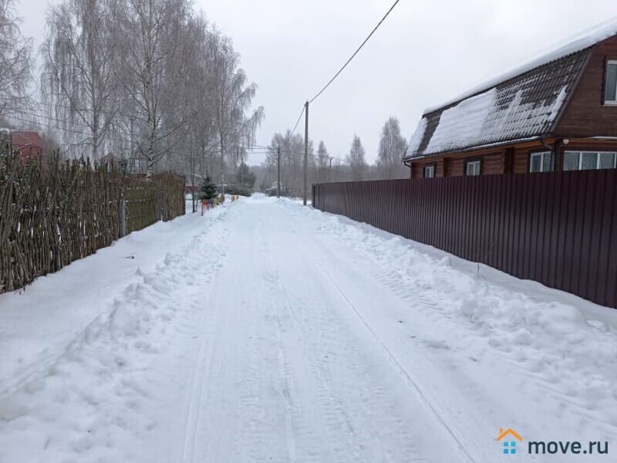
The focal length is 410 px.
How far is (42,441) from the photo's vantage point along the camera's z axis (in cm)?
268

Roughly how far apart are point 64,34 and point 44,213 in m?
20.8

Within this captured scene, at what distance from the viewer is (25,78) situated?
19.0 m

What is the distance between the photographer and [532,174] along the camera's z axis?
7.17 m

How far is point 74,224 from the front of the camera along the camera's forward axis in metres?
7.96

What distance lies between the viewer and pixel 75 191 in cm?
810

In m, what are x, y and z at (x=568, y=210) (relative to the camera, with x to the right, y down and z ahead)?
(3.94, -0.32, 6.24)

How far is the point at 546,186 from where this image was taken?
6.77 metres

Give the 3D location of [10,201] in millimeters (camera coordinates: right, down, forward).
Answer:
(-4129, -422, 5707)

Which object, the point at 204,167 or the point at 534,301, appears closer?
the point at 534,301

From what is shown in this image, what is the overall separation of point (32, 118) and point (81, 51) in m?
4.54

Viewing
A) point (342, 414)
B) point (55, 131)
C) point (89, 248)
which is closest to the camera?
point (342, 414)

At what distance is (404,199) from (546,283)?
6.82 meters

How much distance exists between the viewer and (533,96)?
12891 mm

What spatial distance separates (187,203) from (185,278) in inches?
1012

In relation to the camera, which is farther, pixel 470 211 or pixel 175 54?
pixel 175 54

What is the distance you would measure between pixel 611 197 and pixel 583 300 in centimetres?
146

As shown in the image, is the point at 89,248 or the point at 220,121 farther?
the point at 220,121

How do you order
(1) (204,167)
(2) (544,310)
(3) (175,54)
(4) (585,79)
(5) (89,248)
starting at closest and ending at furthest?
(2) (544,310), (5) (89,248), (4) (585,79), (3) (175,54), (1) (204,167)

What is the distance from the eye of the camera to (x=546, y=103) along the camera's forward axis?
12023 millimetres

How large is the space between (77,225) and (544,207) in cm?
852

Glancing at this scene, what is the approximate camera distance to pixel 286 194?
77.6 m

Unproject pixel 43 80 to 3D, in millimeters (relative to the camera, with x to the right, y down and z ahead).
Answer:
(-14770, -8406, 22969)
